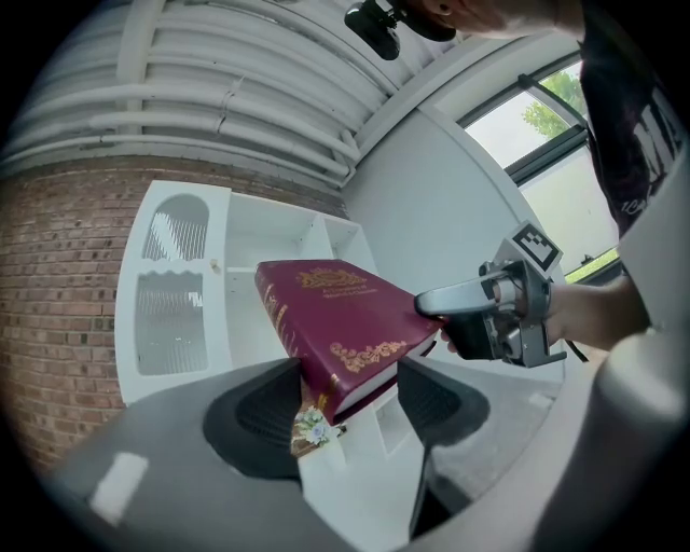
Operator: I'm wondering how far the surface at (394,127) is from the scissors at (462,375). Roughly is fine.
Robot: no scissors in view
Operator: Is there a book in view? Reply YES or NO.
Robot: YES
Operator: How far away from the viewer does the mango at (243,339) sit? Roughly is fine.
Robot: not in view
